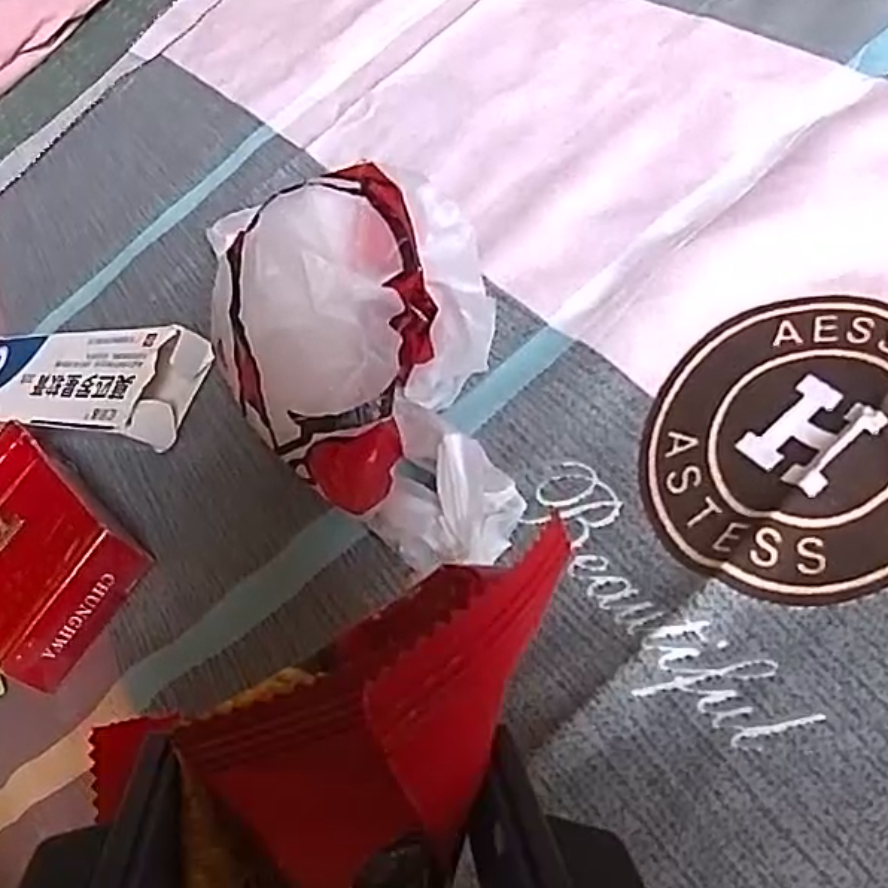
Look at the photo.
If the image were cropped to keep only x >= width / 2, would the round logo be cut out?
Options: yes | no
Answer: no
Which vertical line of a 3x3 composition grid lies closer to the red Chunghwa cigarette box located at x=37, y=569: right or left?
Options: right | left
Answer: left
